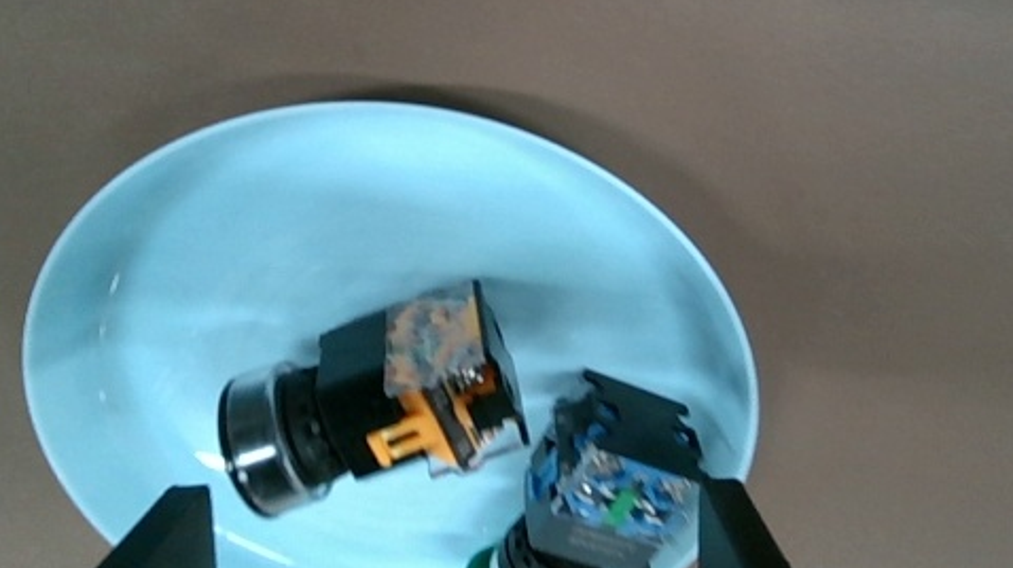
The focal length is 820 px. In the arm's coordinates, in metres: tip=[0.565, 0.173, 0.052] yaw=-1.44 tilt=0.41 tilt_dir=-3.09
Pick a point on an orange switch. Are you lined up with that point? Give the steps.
Orange switch: pixel (391, 401)
Going straight down, the gripper lands at: (469, 423)
Gap right in the image ≈ -0.017 m
Gap up in the image ≈ 0.006 m
Image right, in the arm's axes = (cos(yaw), sin(yaw)) = (cos(-1.44), sin(-1.44)) = (0.130, -0.991)
Image up, in the arm's axes = (-sin(yaw), cos(yaw)) = (0.991, 0.130)
Move = gap right * image right + gap up * image up = -0.017 * (0.130, -0.991) + 0.006 * (0.991, 0.130) = (0.004, 0.018) m
Target = tip + move = (0.565, 0.173) + (0.004, 0.018) = (0.569, 0.191) m
Length of the move = sqrt(0.004^2 + 0.018^2) = 0.018 m
Lined up (within 0.02 m)? 0.018 < 0.02, so yes
